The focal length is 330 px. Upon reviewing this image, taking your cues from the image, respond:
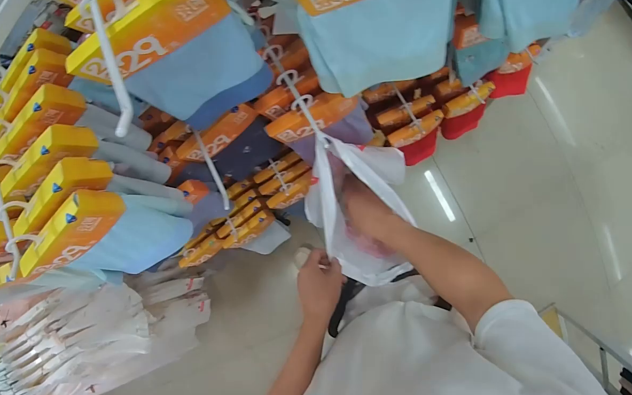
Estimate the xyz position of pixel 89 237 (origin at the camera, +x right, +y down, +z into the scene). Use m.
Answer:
(-0.215, 0.029, 0.256)

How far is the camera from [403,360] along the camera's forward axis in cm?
32.2

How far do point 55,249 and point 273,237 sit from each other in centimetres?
64.8

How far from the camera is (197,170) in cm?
59.4

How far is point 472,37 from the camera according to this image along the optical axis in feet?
1.38

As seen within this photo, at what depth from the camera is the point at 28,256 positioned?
8.99 inches

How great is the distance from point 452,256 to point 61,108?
0.51 meters

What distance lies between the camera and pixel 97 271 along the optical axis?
341mm

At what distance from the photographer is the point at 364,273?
0.58m

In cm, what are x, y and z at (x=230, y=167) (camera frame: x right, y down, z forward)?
(-16.3, -6.1, 61.9)

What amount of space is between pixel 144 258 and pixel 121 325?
0.45 meters

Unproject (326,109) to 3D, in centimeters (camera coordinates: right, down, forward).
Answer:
(1.5, -12.6, 45.5)

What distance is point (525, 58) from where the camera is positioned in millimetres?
653

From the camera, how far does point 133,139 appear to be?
0.36m

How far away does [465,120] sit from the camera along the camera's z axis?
0.82 metres

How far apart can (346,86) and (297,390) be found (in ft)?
1.34

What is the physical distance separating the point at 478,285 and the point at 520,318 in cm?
9.4
